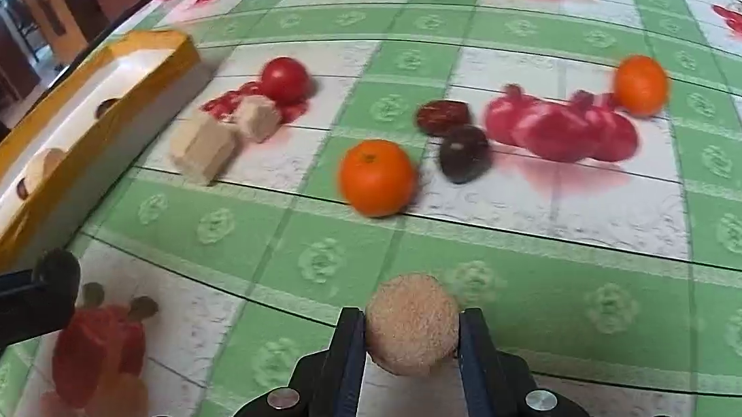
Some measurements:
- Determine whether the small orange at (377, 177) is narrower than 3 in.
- yes
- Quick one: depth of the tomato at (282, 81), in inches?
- 9.3 in, roughly.
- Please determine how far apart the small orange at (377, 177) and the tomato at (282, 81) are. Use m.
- It comes to 0.108 m.
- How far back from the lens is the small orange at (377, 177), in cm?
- Depth: 17.4 cm.
